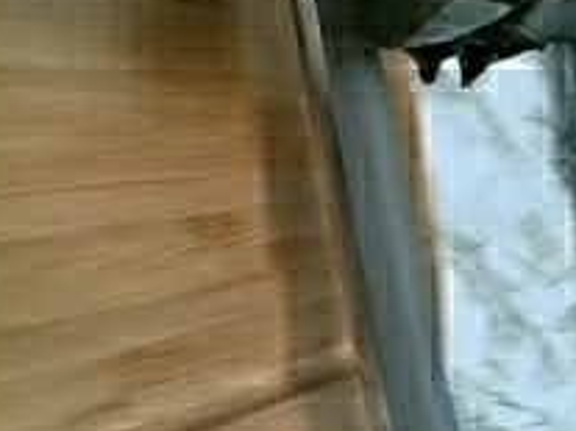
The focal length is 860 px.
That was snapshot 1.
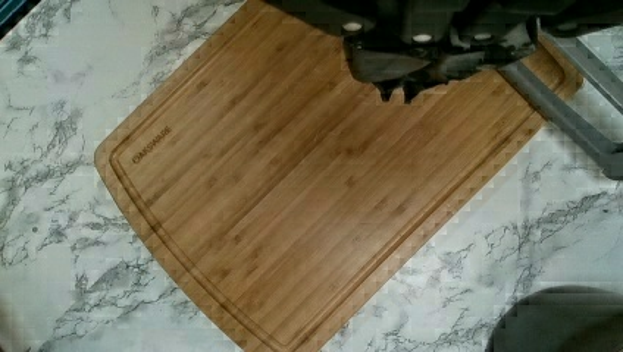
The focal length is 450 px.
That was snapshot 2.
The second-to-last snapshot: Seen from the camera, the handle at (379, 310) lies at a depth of 15.4 cm.
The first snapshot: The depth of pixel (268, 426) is 16.8 cm.
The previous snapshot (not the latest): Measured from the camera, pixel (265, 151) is 18.3 cm away.
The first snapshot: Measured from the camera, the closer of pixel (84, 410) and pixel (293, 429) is pixel (84, 410).
